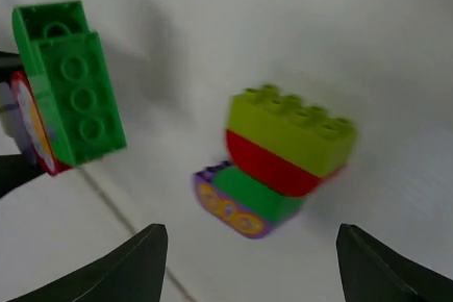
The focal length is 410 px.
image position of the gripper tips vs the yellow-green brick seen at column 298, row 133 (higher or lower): Lower.
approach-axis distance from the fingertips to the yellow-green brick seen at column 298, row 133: 67 mm.
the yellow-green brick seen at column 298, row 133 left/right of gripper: Right.
